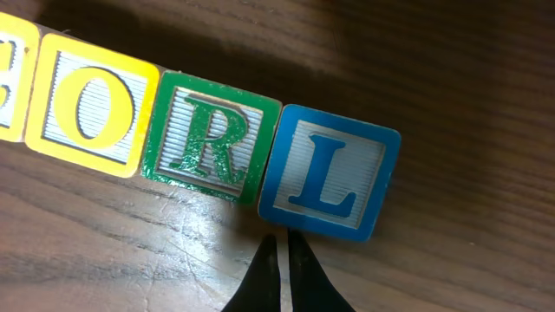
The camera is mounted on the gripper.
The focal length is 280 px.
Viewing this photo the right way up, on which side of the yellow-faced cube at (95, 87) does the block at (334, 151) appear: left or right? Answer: right
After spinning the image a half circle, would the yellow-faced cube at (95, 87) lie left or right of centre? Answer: right
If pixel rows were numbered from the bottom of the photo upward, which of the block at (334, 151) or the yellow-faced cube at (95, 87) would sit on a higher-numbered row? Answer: the yellow-faced cube
